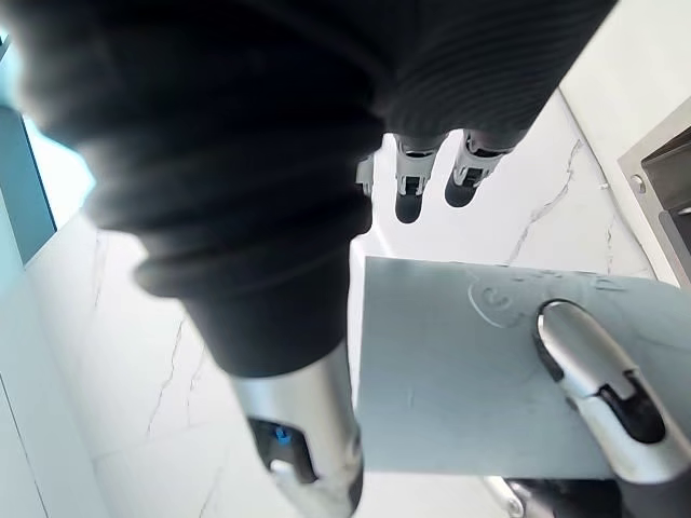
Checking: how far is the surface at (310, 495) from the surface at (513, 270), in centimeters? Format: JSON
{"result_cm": 8.9}
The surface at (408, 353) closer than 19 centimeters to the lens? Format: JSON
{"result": true}
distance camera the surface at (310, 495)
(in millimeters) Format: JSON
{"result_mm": 71}
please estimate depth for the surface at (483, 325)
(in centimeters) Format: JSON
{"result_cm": 9.8}
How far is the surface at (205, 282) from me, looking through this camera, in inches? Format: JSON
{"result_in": 2.1}
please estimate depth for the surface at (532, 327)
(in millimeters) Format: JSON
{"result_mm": 90}
